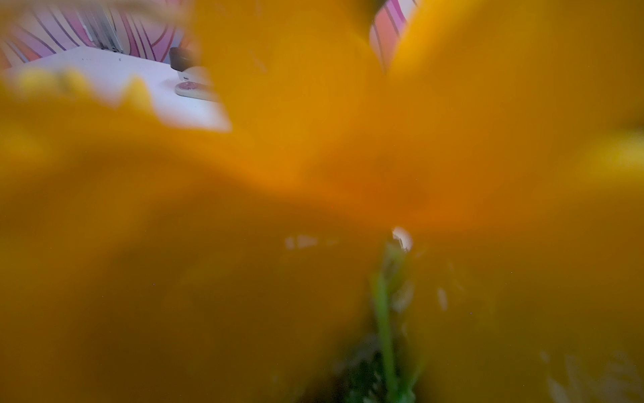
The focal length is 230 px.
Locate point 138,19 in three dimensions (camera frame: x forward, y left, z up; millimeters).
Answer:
(475, 393, 355)

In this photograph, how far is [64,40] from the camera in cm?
44.5

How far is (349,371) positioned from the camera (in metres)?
0.059

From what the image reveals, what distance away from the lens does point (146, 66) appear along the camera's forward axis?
42.3 cm

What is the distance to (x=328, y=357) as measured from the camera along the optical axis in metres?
0.061

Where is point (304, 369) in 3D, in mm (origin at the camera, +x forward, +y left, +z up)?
(58, 5, -42)

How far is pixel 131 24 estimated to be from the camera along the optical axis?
1.595ft

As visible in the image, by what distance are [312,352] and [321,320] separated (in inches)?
0.53

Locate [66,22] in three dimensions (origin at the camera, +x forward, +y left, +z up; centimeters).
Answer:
(44.8, 51.2, 32.8)

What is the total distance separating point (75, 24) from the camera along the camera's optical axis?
0.462m

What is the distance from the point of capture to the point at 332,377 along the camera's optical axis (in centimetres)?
5.9

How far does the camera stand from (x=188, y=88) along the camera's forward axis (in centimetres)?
37.4

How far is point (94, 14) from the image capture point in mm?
472
